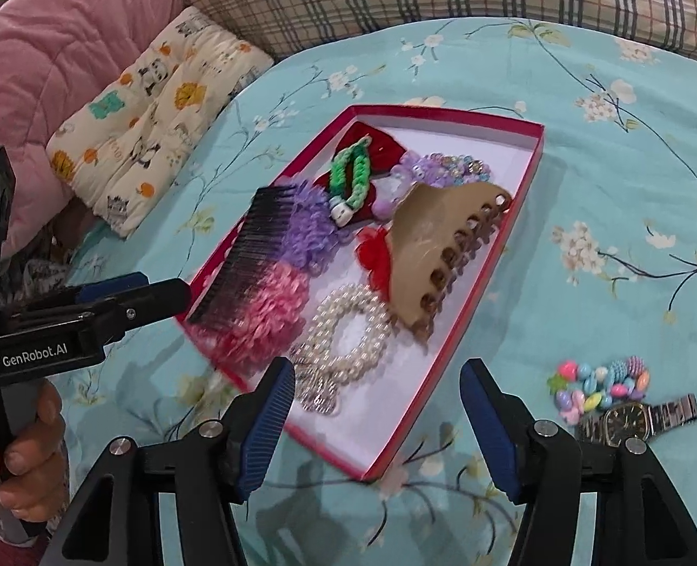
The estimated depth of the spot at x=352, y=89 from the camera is 37 centimetres.
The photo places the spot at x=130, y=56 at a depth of 41 centimetres.
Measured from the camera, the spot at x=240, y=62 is 49 centimetres away.
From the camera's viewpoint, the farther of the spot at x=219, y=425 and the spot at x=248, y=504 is the spot at x=248, y=504.
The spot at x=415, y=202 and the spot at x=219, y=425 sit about 16 centimetres from each other.
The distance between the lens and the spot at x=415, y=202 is 19 centimetres.
